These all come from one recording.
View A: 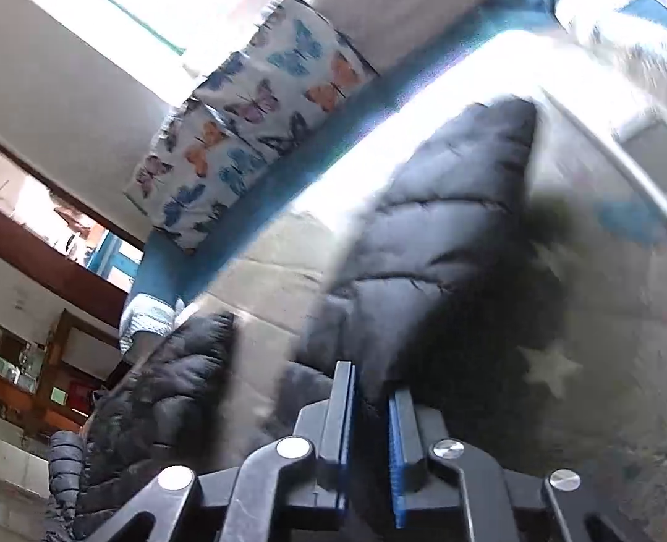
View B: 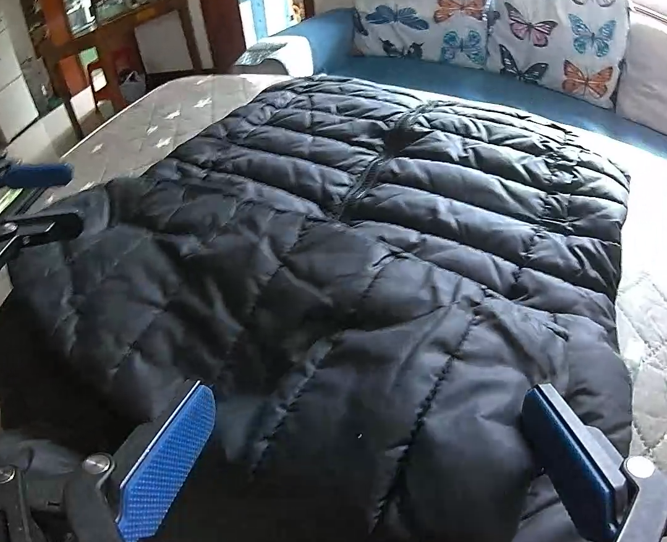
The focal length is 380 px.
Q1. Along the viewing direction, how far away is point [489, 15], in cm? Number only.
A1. 134.5

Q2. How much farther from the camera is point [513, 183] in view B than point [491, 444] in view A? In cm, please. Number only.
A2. 10.4

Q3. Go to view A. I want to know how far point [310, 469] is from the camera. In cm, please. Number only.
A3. 7.8

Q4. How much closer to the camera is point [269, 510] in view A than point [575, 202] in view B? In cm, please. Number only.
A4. 17.5

